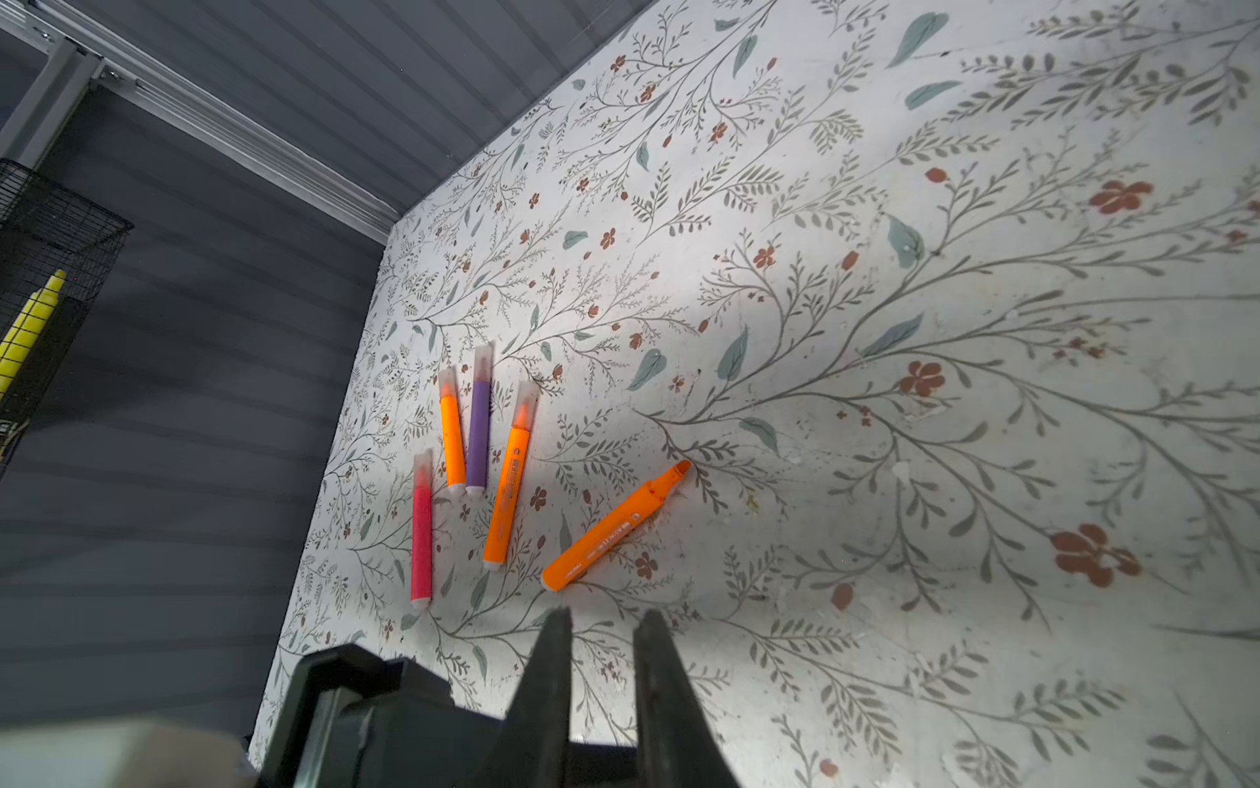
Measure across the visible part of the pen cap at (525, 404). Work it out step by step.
Actual span ≈ 3.8 cm
Edge pixels: (521, 428), (531, 379)
Span in the image = √((531 − 521)² + (428 − 379)²) = 50 px
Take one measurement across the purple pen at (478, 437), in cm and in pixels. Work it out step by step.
Actual span ≈ 13.4 cm
Edge pixels: (476, 498), (482, 345)
Span in the image = √((482 − 476)² + (498 − 345)²) = 153 px
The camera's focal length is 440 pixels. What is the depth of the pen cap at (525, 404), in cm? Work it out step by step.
Distance = focal length × actual span / span in the image = 440 × 3.8 / 50 = 33.4 cm
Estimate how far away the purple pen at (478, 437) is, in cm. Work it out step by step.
Distance = focal length × actual span / span in the image = 440 × 13.4 / 153 = 38.5 cm
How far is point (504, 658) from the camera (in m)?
0.302
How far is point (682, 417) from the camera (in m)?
0.266
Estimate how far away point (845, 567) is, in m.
0.190
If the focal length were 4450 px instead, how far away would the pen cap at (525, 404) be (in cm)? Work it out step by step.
Distance = focal length × actual span / span in the image = 4450 × 3.8 / 50 = 338.2 cm
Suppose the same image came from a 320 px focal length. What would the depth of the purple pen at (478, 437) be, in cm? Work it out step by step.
Distance = focal length × actual span / span in the image = 320 × 13.4 / 153 = 28.0 cm
